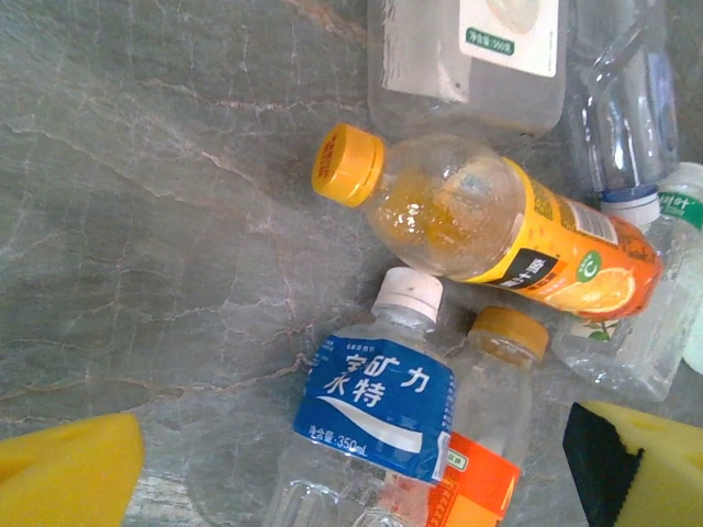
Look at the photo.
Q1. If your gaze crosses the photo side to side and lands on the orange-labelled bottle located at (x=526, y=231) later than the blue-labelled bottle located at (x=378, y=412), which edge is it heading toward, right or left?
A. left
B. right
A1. B

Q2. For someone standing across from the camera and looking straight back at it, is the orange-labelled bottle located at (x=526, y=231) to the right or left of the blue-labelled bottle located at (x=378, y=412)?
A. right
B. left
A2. B

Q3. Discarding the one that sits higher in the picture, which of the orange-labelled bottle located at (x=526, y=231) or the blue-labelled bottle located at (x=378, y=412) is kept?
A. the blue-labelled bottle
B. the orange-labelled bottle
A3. A

